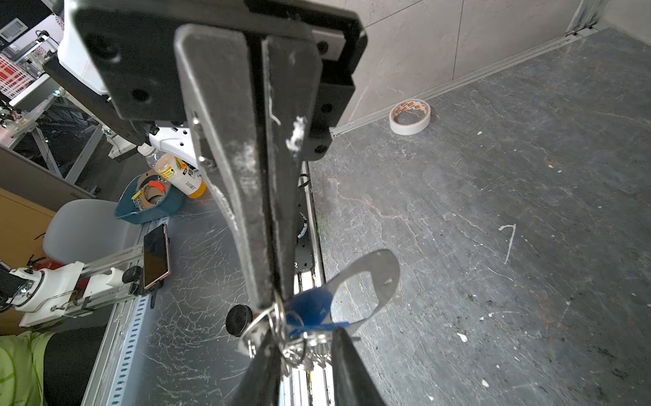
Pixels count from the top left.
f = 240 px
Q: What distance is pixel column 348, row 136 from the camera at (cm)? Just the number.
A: 64
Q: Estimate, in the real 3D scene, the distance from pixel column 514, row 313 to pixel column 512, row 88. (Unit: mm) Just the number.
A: 456
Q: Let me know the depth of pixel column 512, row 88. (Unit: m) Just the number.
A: 0.56
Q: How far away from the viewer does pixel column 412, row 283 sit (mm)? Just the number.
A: 419
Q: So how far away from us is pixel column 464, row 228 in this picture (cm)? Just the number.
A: 44
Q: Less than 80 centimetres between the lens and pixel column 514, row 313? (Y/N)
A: Y
